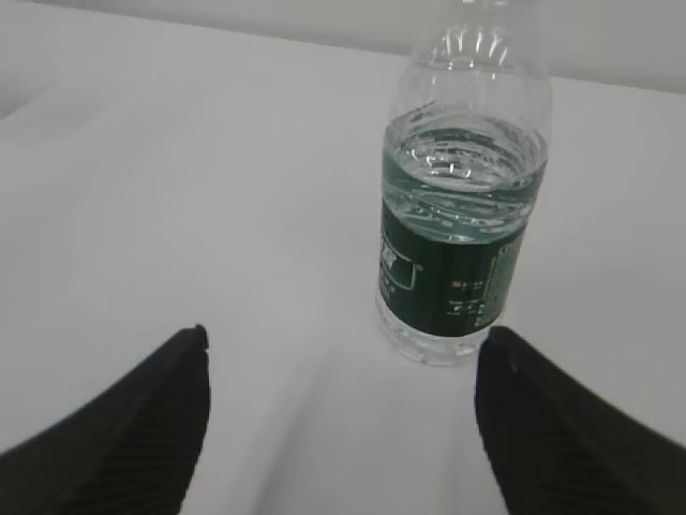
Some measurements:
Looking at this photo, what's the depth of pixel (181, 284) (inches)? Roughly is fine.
11
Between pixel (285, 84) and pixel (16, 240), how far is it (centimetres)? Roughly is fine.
24
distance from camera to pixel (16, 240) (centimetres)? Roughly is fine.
31
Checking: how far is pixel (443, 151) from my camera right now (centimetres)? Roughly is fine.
18
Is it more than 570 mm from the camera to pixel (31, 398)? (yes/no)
no
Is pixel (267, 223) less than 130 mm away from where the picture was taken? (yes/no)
no
